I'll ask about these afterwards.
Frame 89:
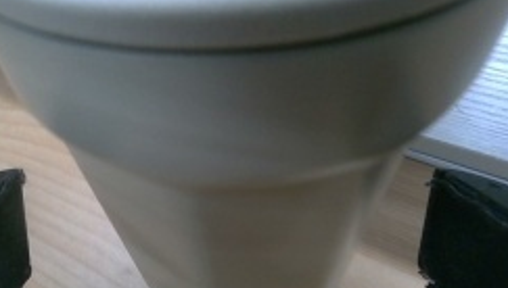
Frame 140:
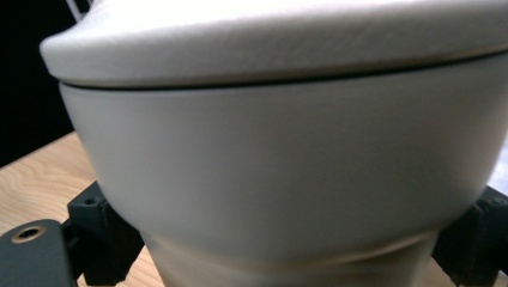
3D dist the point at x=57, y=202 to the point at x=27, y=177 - 10.1 centimetres
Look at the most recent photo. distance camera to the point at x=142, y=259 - 20.0 centimetres
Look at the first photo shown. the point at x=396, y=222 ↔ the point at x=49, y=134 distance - 16.7 centimetres
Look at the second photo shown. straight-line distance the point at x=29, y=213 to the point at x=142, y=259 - 17.0 centimetres
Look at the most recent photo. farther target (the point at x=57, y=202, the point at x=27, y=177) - the point at x=27, y=177
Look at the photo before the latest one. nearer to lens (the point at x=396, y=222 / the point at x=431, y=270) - the point at x=431, y=270
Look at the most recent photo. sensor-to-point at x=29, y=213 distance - 27.5 centimetres
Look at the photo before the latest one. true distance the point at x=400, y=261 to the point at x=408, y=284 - 0.9 centimetres
